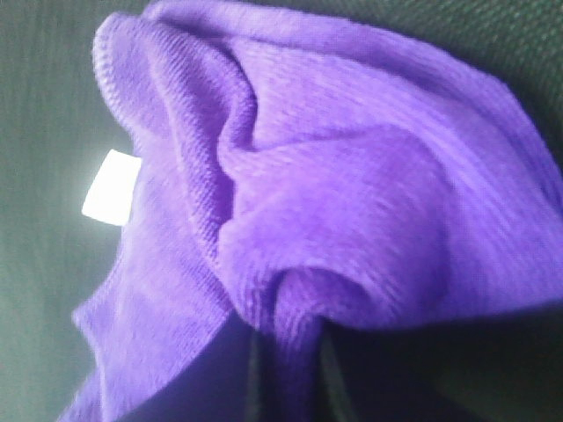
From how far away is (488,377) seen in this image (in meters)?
0.100

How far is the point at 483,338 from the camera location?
0.099 meters

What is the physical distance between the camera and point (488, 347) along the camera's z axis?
0.099 metres

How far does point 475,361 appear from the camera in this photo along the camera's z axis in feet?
0.330
